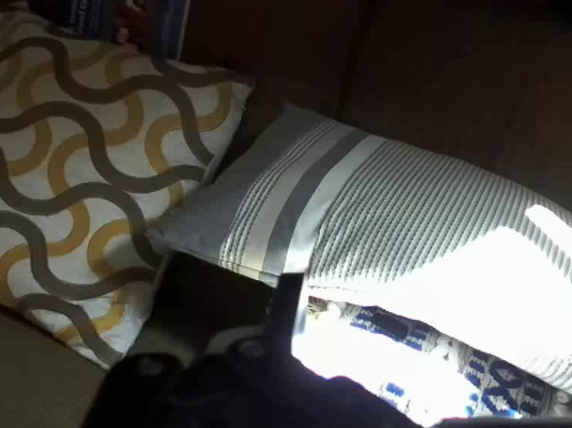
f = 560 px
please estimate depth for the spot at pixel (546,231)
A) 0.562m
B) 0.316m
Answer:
A)
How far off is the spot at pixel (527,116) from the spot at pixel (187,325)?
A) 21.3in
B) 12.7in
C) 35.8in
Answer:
A)
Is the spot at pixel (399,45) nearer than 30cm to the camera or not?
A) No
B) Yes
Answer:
A)
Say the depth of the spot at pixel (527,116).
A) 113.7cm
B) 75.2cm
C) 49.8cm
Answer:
B)
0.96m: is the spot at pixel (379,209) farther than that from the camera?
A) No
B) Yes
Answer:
A)
